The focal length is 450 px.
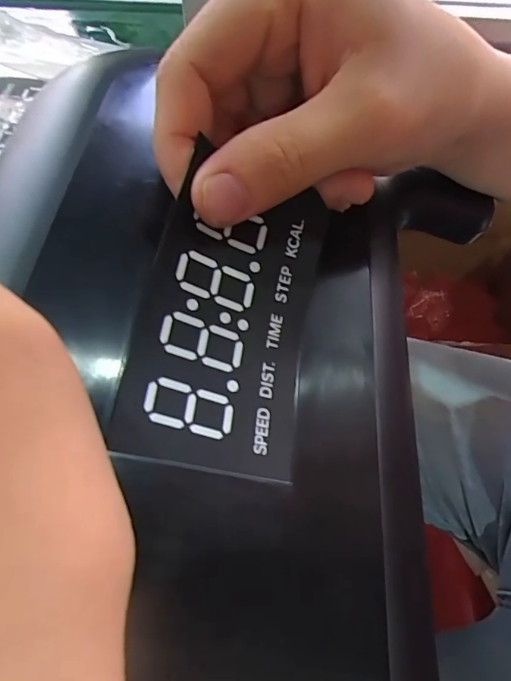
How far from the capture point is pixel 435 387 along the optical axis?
391 millimetres

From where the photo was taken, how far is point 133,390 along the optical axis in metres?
0.12

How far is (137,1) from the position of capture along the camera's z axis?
0.33m

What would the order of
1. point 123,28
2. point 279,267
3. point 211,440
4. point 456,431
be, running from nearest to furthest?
point 211,440, point 279,267, point 123,28, point 456,431

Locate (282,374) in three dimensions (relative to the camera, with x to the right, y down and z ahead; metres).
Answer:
(0.008, 0.010, 0.137)

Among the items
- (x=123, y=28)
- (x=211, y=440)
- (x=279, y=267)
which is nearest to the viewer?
(x=211, y=440)

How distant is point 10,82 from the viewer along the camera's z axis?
0.24 metres

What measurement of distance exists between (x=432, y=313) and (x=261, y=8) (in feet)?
3.04

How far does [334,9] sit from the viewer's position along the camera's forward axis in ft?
0.40

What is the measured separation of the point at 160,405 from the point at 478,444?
0.33m

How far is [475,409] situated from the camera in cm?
37.7

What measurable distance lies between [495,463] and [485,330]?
0.67 meters

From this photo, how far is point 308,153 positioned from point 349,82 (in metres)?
0.02

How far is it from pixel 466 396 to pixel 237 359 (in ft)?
1.03

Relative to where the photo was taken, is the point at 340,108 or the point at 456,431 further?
the point at 456,431

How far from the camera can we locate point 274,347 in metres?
0.14

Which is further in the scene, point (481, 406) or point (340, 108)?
point (481, 406)

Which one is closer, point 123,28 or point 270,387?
point 270,387

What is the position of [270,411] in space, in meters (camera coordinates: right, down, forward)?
(0.004, 0.021, 0.131)

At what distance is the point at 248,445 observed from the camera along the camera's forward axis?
125mm

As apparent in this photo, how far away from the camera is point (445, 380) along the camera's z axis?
0.39m

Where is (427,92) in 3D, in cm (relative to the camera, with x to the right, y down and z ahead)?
(4.9, -7.0, 12.8)
